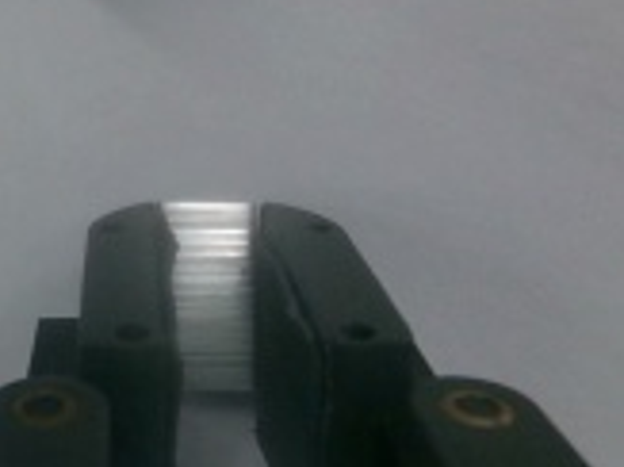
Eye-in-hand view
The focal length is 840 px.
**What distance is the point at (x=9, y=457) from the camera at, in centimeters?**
The point at (x=9, y=457) sits about 5.8 centimeters away.

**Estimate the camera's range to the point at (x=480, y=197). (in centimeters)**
Roughly 12.0 centimeters from the viewpoint.

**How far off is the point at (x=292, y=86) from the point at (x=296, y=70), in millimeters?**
That's roughly 2 millimeters.

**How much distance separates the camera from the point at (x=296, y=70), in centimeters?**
Estimated at 11.9 centimeters.

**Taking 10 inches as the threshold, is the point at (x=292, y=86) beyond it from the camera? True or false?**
False.

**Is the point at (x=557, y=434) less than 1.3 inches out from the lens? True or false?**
False.

